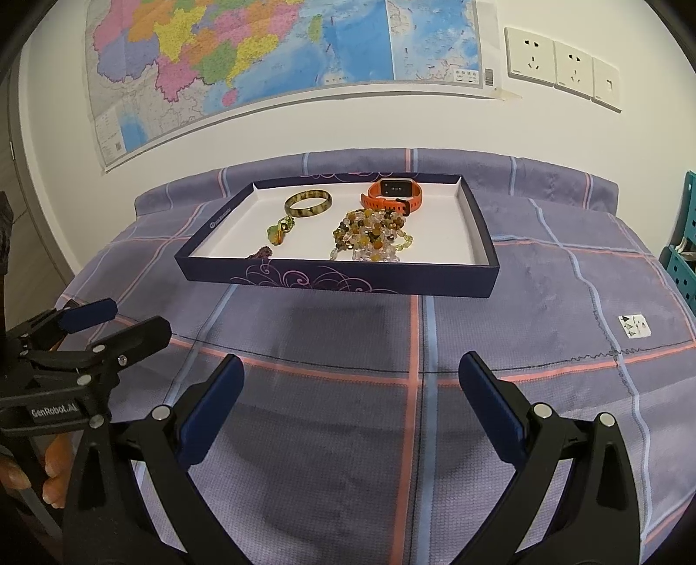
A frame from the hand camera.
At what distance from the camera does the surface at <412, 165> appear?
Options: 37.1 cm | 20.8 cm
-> 37.1 cm
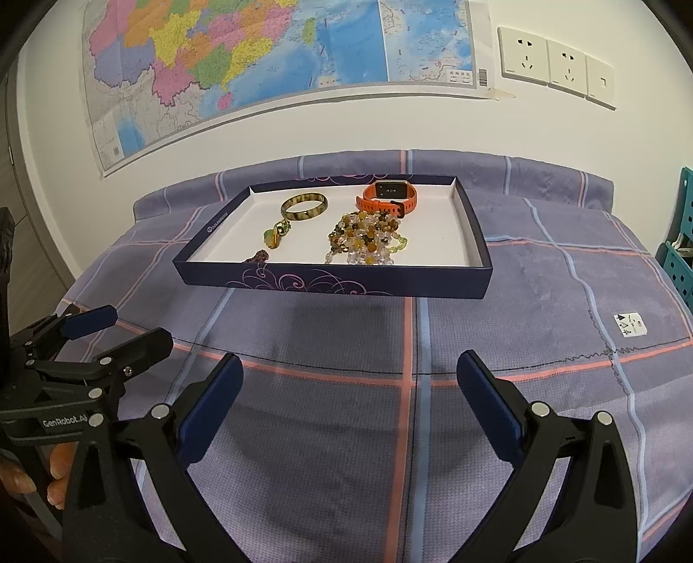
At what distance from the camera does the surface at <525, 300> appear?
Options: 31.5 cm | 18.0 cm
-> 18.0 cm
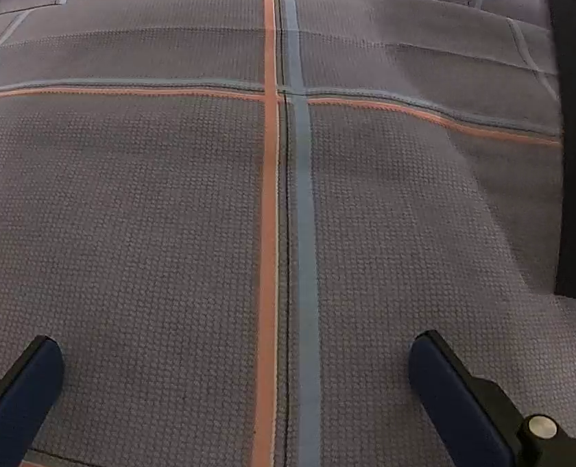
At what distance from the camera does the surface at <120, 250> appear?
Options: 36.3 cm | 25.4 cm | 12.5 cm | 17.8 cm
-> 12.5 cm
